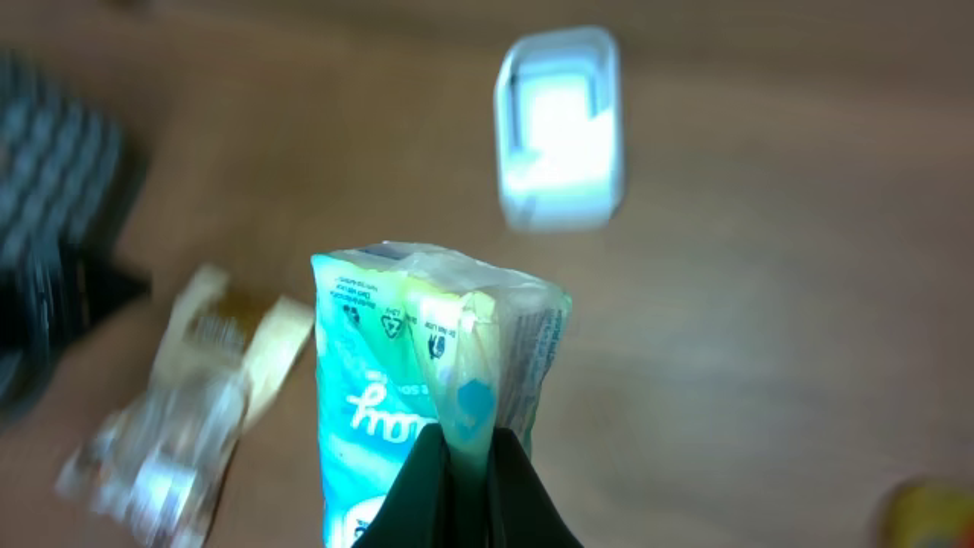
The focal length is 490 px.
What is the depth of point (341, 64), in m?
0.549
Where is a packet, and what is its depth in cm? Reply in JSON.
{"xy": [143, 471], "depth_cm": 42.9}
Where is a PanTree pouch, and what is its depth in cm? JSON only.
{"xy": [442, 324], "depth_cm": 8.4}
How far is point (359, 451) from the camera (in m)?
0.105
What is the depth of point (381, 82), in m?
0.528
